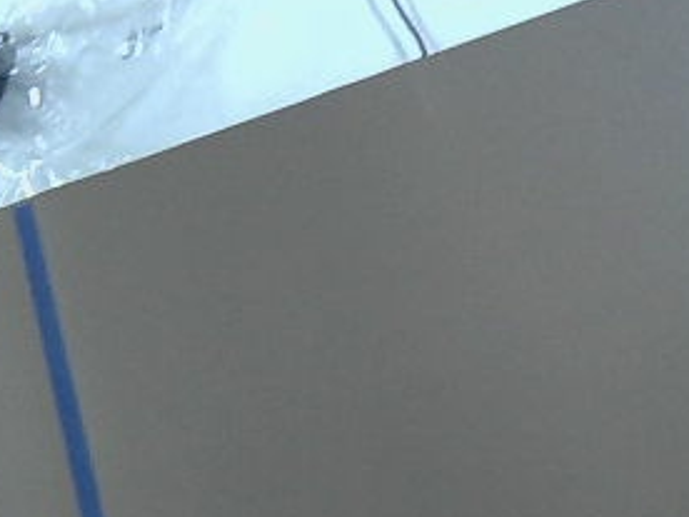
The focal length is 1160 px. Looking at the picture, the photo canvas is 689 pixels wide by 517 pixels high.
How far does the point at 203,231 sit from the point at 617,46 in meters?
0.248

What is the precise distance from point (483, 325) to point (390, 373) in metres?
0.051

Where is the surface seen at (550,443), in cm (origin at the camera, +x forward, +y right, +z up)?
(52.0, 9.4, -8.4)

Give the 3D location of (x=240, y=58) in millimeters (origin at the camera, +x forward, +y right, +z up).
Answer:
(800, -69, 133)

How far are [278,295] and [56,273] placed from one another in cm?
11.4

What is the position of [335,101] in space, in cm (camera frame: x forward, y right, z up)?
(64.2, -0.4, 8.5)

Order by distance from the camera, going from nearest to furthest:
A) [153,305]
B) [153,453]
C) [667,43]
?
[153,453] → [153,305] → [667,43]

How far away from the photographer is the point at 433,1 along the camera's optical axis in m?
0.809

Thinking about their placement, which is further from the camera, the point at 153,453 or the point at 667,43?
the point at 667,43

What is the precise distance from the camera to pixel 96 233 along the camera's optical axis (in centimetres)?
61.0

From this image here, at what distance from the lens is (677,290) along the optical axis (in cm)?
55.5

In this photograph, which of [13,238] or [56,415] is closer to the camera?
[56,415]

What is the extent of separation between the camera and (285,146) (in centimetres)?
62.8

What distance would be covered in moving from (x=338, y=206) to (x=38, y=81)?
0.298m

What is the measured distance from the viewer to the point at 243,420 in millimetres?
544

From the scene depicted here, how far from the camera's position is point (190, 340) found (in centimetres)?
57.1

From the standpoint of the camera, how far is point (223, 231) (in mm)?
603

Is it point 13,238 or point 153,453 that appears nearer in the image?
point 153,453

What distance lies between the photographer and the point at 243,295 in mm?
581

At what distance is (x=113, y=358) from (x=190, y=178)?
109 mm

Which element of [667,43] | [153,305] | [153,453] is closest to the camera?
[153,453]

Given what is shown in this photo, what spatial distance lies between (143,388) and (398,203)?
158 mm

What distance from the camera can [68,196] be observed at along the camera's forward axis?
2.054 feet
